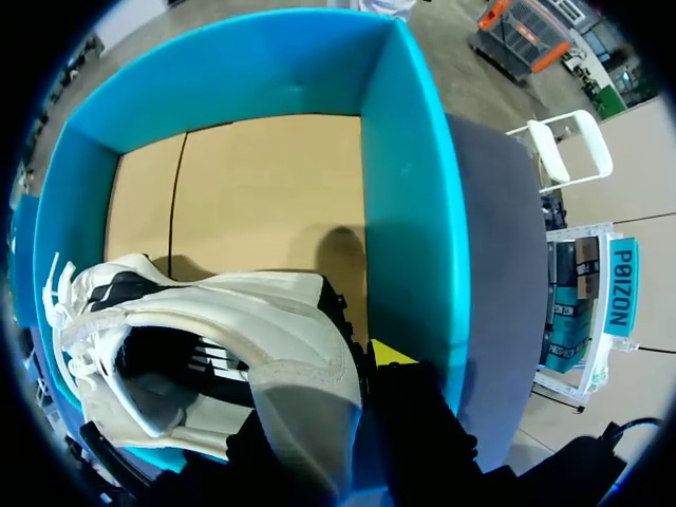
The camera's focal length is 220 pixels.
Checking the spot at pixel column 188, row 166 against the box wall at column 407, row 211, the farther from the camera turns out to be the spot at pixel column 188, row 166.
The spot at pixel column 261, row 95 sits 160 mm from the camera.
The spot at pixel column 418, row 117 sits 92 mm from the camera.
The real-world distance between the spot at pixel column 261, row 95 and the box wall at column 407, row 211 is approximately 184 mm.
